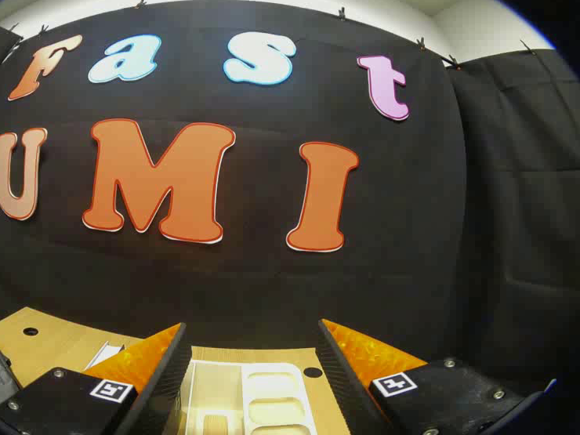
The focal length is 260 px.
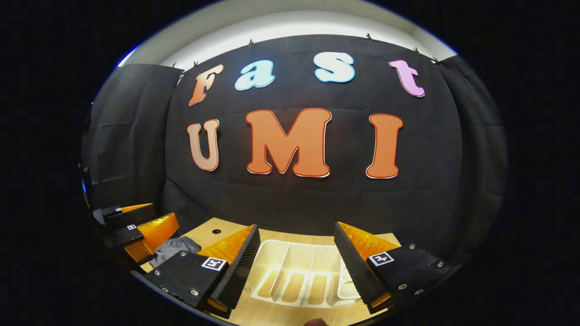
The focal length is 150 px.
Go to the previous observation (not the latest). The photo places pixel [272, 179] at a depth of 604 mm.
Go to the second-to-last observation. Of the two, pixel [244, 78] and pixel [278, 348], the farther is pixel [278, 348].
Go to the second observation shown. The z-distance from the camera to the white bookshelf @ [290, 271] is 412 mm.
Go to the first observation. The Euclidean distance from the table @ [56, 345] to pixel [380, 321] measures 1045 mm.
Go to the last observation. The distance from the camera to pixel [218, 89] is 651 mm.
